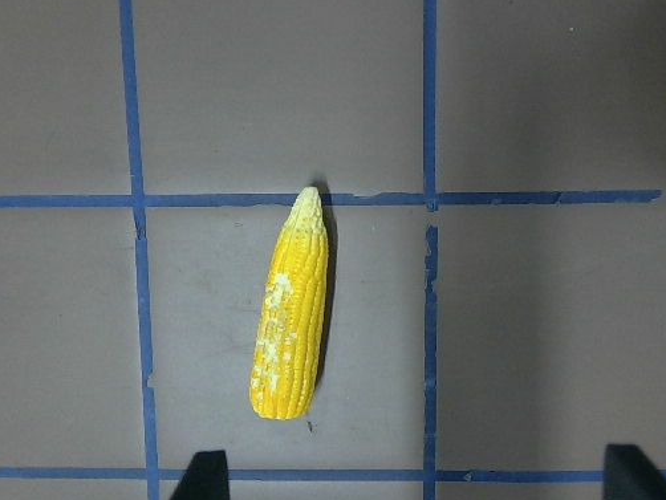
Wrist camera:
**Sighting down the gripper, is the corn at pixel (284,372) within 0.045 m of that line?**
nope

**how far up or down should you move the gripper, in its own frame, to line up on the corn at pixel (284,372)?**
down 0.077 m

